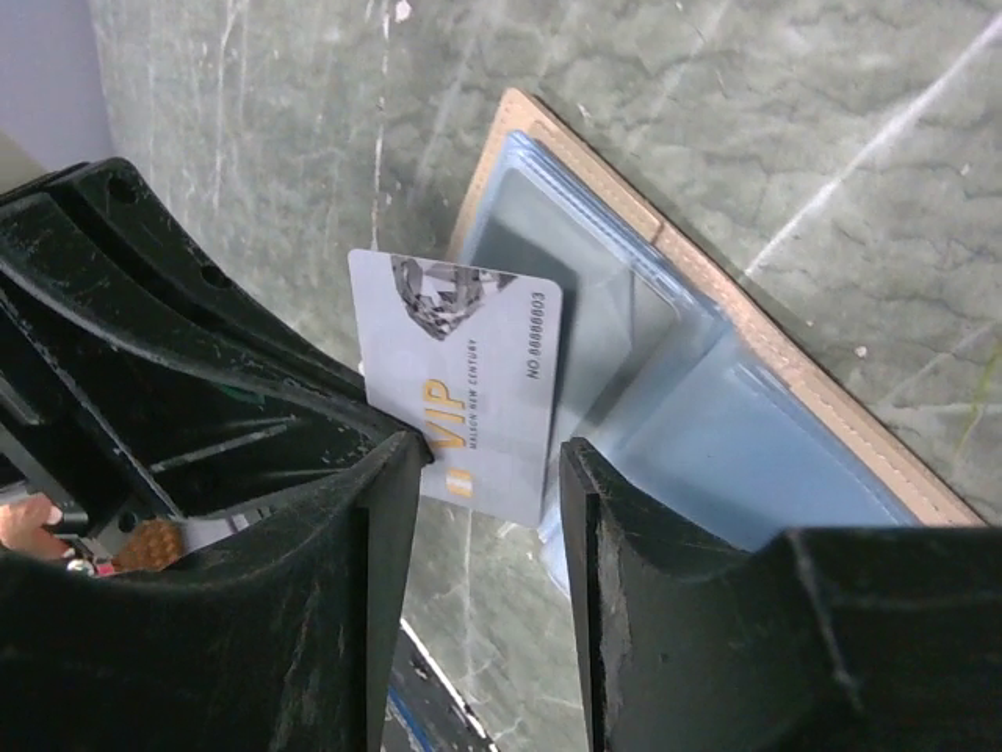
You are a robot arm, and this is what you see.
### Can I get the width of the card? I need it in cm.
roughly 5.4cm

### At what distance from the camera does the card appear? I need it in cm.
roughly 16.1cm

